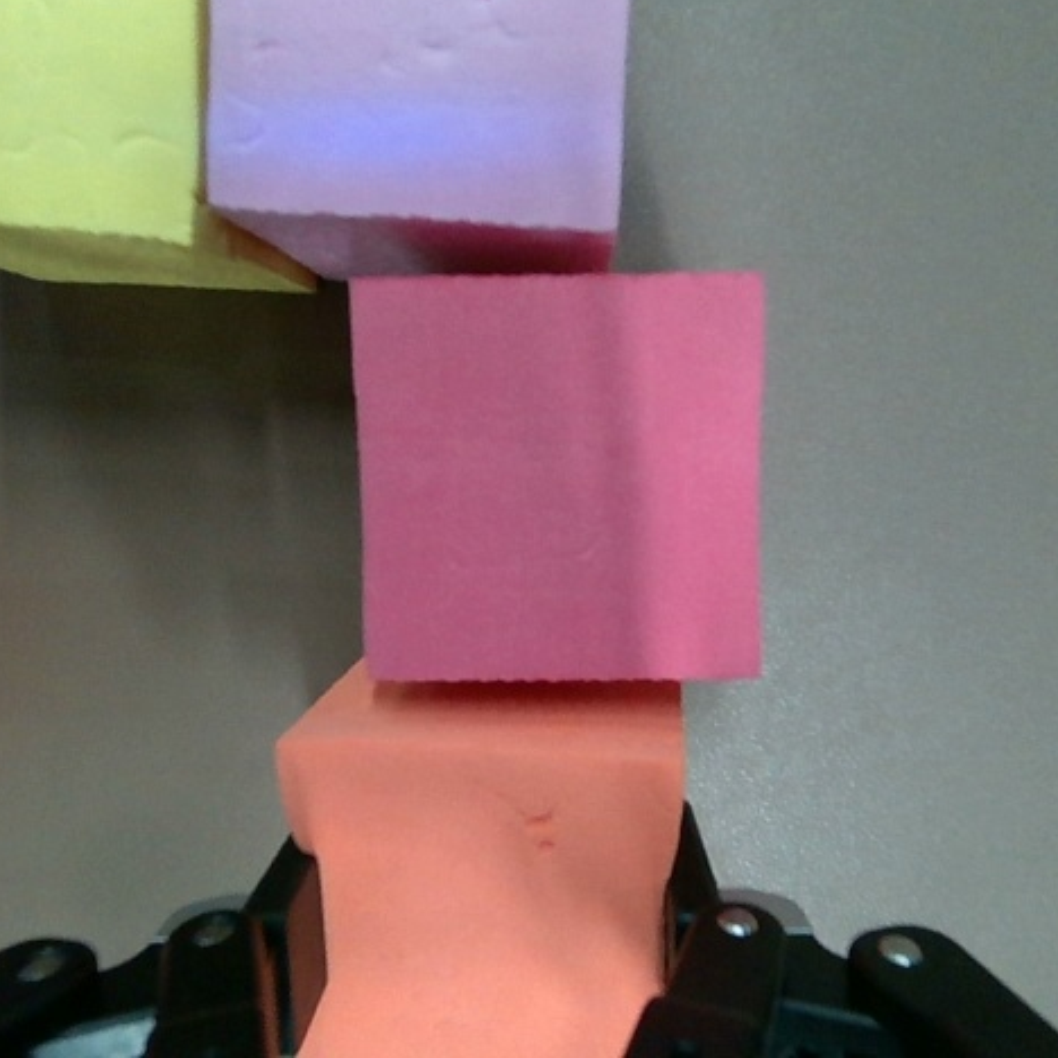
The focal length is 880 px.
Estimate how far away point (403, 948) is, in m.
0.131
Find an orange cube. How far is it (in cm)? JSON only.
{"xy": [487, 880], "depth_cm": 12.8}
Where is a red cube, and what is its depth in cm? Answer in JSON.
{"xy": [557, 478], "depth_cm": 12.7}
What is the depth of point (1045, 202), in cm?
17.9
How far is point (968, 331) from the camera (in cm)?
18.2
